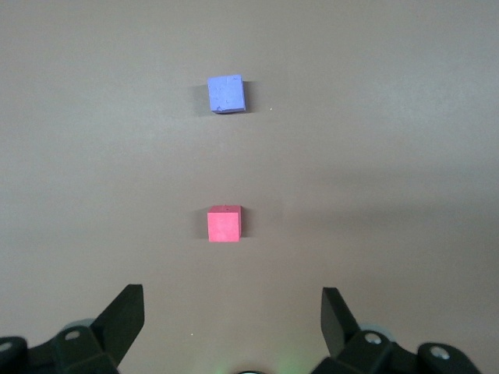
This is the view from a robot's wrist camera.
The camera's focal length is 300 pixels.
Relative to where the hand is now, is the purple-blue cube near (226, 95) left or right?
Left.
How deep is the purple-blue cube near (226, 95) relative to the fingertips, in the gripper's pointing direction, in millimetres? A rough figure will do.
394 millimeters.
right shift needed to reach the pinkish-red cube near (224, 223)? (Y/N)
N.
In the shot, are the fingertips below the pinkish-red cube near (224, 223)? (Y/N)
Y.
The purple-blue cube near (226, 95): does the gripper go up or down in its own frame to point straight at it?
Up.
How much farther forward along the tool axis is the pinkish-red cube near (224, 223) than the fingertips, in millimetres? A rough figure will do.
414 millimeters.
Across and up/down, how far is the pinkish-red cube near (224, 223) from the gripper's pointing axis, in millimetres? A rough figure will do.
Left 42 millimeters / down 37 millimeters.
